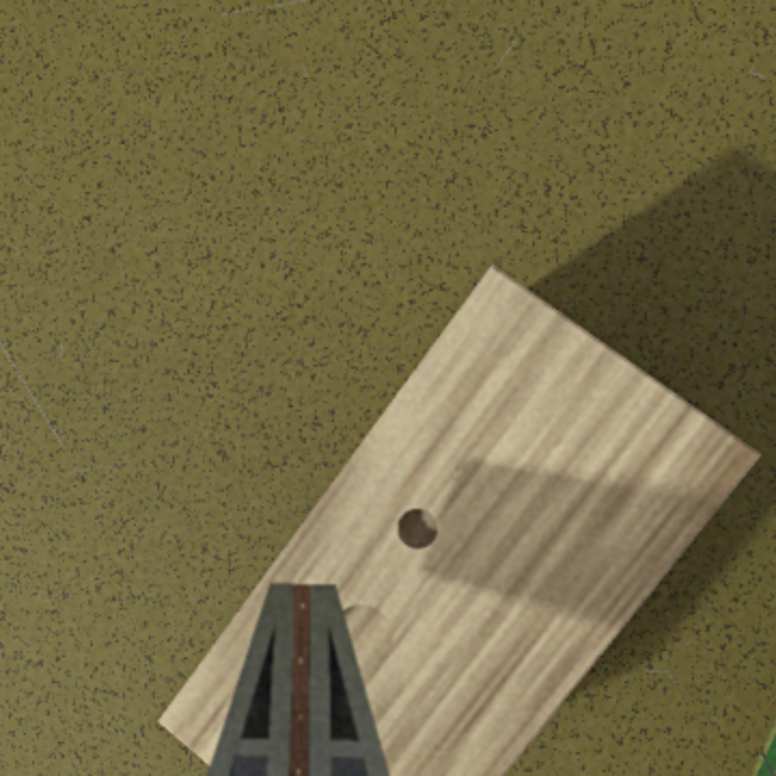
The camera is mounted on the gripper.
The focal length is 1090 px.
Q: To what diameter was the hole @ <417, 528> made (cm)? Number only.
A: 0.7
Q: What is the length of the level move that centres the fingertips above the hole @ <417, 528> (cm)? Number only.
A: 1.6
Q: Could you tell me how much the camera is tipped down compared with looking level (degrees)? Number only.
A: 81
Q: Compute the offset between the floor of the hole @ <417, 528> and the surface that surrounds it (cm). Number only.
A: 0.5
